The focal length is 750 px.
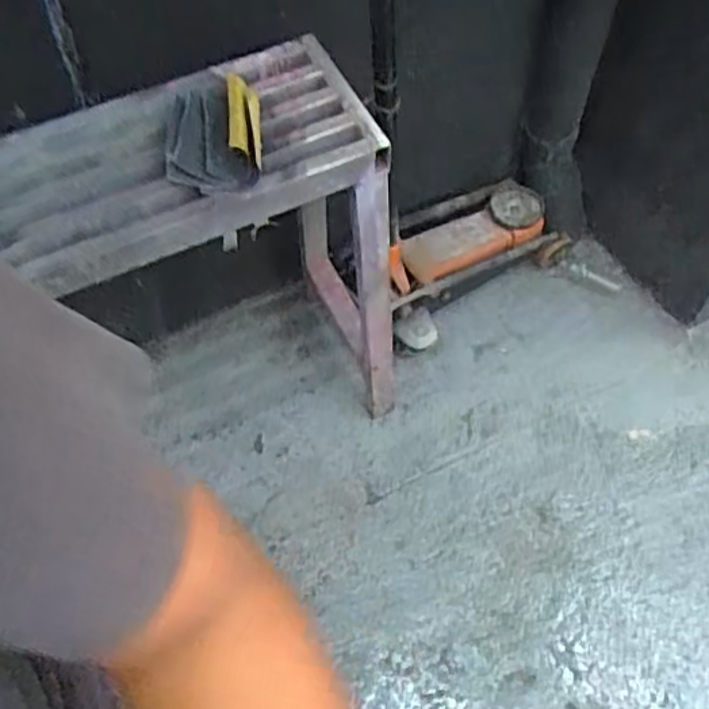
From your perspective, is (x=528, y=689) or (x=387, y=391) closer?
(x=528, y=689)

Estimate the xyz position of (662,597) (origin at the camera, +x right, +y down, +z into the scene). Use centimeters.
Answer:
(56.6, 44.7, 138.5)

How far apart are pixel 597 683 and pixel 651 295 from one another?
2.886ft

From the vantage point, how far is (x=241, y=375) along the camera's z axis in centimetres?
170.9

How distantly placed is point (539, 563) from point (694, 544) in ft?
0.997

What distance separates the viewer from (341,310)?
162.2cm

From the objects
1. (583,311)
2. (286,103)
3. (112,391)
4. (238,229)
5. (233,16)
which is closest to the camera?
(112,391)

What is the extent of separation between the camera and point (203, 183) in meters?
1.000

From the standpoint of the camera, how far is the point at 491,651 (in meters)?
1.342

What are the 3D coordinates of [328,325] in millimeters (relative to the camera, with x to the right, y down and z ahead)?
(-63, -69, 1785)

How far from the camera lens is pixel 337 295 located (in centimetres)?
160.5

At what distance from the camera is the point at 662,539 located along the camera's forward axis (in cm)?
144.4

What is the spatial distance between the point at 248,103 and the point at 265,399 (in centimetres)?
78.1

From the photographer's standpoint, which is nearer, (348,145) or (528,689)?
(348,145)

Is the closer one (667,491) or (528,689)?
(528,689)

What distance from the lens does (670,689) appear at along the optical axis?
4.252ft

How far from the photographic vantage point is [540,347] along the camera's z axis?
171.7cm

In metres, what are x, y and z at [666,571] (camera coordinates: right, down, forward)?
(0.585, 0.408, 1.413)

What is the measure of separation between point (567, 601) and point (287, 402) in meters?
0.702

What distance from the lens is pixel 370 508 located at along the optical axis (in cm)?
153.5

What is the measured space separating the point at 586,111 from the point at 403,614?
3.661ft

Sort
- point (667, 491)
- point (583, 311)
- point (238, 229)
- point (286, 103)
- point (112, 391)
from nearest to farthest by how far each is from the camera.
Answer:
1. point (112, 391)
2. point (238, 229)
3. point (286, 103)
4. point (667, 491)
5. point (583, 311)

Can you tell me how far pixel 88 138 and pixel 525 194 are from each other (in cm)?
105.7
